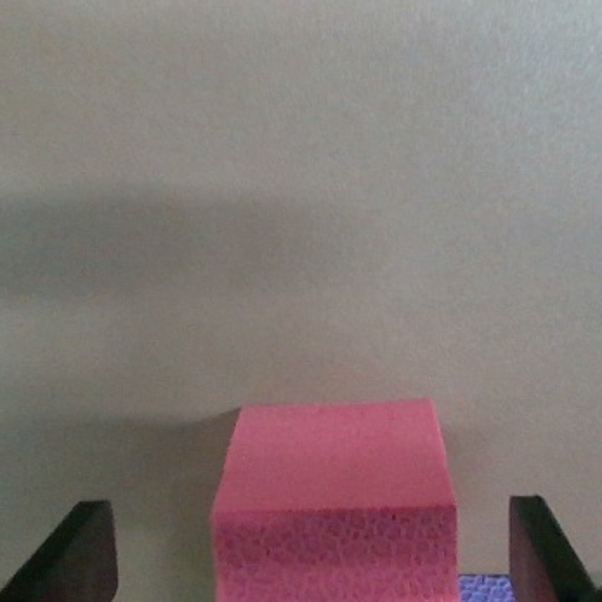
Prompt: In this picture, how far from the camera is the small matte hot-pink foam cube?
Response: 15.6 cm

